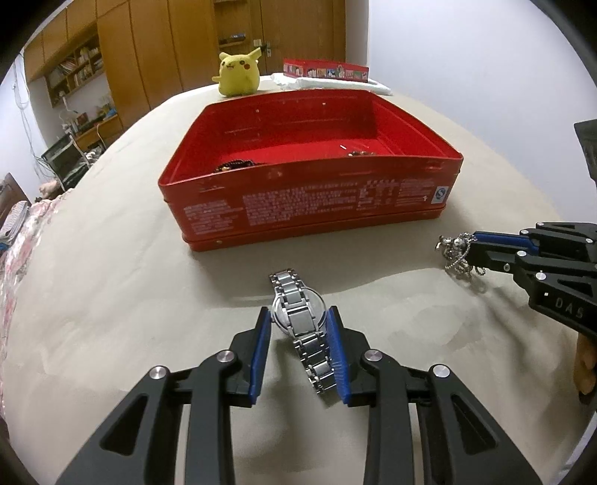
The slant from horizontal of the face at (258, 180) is 88 deg.
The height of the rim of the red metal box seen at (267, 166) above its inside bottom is 6.3 cm.
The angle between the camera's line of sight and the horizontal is 49 deg.
